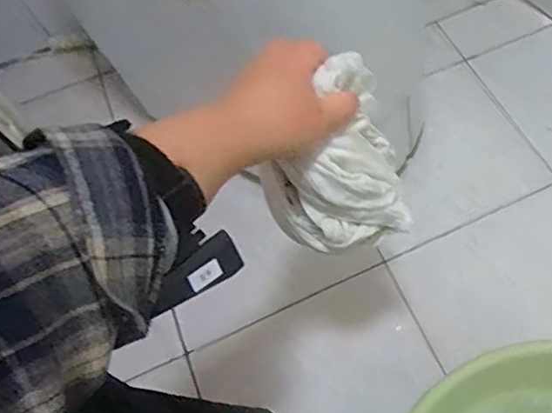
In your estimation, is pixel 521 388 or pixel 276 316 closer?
pixel 521 388

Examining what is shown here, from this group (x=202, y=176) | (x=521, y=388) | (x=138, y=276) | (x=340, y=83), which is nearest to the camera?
(x=138, y=276)

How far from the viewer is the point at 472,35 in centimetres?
100.3

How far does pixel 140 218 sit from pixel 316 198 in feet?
0.589

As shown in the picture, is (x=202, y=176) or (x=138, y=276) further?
(x=202, y=176)

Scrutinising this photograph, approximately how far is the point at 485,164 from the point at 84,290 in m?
0.719

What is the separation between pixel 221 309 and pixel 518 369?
1.387 ft

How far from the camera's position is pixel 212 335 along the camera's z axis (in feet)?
2.660

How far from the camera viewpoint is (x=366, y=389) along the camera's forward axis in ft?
2.350

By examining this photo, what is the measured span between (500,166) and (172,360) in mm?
573

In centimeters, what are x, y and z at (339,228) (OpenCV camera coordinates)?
(5.9, 2.0, 48.6)

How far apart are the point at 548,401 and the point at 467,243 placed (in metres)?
0.299

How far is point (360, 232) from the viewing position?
490mm

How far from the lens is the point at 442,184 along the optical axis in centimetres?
85.4

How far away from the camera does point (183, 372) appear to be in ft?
2.623

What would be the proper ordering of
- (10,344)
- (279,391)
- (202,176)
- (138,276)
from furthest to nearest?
(279,391) → (202,176) → (138,276) → (10,344)

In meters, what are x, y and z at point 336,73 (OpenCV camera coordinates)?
(0.051, -0.104, 0.447)

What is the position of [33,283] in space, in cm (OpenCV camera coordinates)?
(-10.3, 3.6, 28.0)

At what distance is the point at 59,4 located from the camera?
1.138 meters

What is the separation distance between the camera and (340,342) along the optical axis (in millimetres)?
761

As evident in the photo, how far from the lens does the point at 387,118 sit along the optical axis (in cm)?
72.6

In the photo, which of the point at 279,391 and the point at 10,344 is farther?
the point at 279,391

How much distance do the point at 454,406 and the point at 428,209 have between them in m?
0.360
